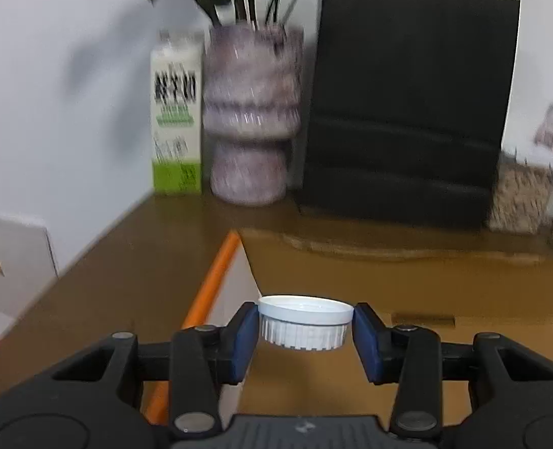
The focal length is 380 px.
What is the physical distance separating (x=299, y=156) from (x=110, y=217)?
41.0 centimetres

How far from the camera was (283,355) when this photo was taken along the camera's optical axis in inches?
10.63

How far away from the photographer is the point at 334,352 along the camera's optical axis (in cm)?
27.4

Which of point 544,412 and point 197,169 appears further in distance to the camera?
point 197,169

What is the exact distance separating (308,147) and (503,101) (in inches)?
10.22

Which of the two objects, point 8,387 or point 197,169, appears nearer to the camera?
point 8,387

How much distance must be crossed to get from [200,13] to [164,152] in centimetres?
23.3

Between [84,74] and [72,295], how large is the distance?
0.468 meters

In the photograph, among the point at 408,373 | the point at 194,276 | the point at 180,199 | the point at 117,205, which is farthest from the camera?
the point at 117,205

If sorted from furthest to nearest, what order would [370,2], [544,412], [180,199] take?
[180,199], [370,2], [544,412]

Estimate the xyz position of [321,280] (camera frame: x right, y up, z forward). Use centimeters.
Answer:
(3.6, -4.5, 30.1)

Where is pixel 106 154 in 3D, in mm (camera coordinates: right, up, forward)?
(-321, 128, 656)

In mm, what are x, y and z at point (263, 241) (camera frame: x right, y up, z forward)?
(-10, -13, 292)

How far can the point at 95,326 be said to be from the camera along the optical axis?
11.19 inches

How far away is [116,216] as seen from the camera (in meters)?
0.709

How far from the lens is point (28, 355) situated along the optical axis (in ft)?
0.793

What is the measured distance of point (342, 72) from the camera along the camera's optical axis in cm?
43.3

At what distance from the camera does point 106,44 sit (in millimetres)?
567

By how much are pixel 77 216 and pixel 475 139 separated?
0.745 meters

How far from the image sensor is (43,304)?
0.300 meters

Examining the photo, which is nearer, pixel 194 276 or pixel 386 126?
pixel 194 276

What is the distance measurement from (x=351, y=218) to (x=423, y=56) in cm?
23.2

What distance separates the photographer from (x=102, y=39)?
564mm
